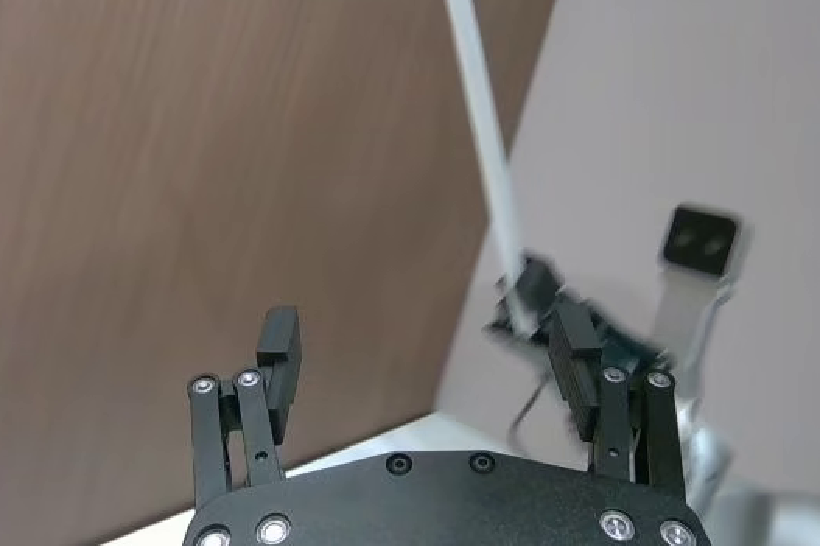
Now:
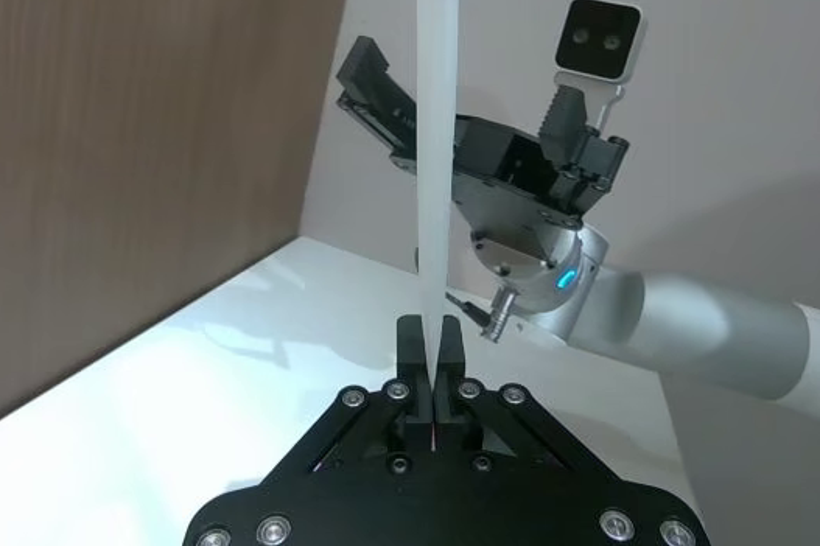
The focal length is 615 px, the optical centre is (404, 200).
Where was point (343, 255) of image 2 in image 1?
[472, 439]
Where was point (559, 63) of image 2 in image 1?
[668, 258]
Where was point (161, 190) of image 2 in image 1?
[308, 345]
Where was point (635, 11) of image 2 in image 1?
[731, 222]
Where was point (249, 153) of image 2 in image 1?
[391, 323]
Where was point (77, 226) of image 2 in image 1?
[234, 365]
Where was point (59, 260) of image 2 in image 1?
hidden
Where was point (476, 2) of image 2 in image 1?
[618, 202]
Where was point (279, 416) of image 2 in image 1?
out of view
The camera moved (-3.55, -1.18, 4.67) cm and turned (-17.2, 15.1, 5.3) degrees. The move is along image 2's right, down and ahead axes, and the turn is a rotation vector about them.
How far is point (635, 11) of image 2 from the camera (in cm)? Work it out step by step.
Same point in image 1: (731, 222)
Lens distortion: small
With the camera's turn undone = (731, 222) rotated by (17.2, -15.1, -5.3) degrees = (545, 18)
Parallax in x = 545 - 635 = -90 px
Pixels from centre = 545 - 404 = 141 px
Depth = (focal length * move right - pixels from centre * move ahead) / parallax = (615 * (-3.55) - 141 * 4.67) / (-90) = (-2183.25 - 658.47) / (-90) = -2841.72 / (-90) = 31.6 cm
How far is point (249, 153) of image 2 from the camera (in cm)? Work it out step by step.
Same point in image 1: (391, 323)
Lens distortion: small
With the camera's turn undone = (391, 323) rotated by (17.2, -15.1, -5.3) degrees = (228, 145)
Parallax in x = 228 - 249 = -21 px
Pixels from centre = 228 - 404 = -176 px
Depth = (focal length * move right - pixels from centre * move ahead) / parallax = (615 * (-3.55) - (-176) * 4.67) / (-21) = (-2183.25 - (-821.92)) / (-21) = -1361.33 / (-21) = 64.8 cm
